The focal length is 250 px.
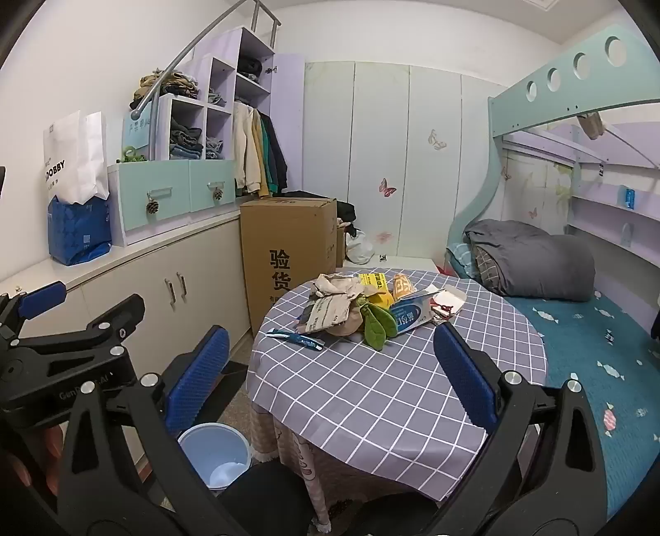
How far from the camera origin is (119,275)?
574 millimetres

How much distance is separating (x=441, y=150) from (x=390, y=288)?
143.1cm

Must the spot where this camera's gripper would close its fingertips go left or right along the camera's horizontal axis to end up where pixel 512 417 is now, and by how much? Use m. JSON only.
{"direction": "right", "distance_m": 0.052}

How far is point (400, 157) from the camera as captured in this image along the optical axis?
5.501 feet

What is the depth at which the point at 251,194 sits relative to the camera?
1492 millimetres

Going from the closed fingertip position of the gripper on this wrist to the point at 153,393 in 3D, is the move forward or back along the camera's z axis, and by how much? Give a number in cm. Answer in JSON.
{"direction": "back", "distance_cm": 7.3}

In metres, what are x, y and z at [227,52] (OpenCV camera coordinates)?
(-0.627, -1.217, 1.083)

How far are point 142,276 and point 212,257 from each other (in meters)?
0.41

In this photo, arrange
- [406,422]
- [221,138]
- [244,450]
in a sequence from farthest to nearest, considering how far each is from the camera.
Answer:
[221,138], [244,450], [406,422]

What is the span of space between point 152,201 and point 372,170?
4.691 feet

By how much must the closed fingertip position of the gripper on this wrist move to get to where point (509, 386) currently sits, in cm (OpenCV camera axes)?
(5.9, 0.9, -6.8)

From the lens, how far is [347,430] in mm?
242

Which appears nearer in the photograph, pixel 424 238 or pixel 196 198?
pixel 196 198

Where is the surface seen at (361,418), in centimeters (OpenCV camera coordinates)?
(3.7, 19.9, 25.9)

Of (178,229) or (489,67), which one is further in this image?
(489,67)

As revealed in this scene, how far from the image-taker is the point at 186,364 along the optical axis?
2.93 inches

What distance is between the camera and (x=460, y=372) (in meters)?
0.09

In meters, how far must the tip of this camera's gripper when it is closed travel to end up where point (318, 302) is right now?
0.33

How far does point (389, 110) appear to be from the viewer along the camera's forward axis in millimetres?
1585

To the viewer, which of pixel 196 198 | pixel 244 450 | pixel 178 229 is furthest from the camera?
pixel 196 198

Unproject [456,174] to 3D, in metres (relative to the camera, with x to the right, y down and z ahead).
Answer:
(0.901, -0.572, 1.625)

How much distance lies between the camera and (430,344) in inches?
15.66

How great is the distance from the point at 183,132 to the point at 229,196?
463 millimetres

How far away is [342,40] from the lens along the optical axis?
1.45 metres

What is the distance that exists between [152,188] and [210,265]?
0.44 m

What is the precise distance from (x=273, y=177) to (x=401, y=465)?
1.48m

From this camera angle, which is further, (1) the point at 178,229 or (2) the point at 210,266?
(2) the point at 210,266
